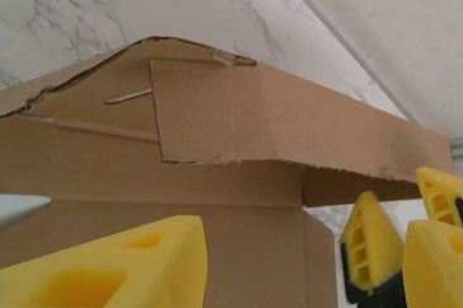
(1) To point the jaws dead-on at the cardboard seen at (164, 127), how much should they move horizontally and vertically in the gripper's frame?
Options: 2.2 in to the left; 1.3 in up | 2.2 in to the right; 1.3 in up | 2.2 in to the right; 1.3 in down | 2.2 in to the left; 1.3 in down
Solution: 2.2 in to the left; 1.3 in down
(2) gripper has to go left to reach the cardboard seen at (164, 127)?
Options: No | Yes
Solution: Yes
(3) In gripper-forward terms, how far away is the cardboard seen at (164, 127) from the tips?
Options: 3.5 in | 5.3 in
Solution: 3.5 in
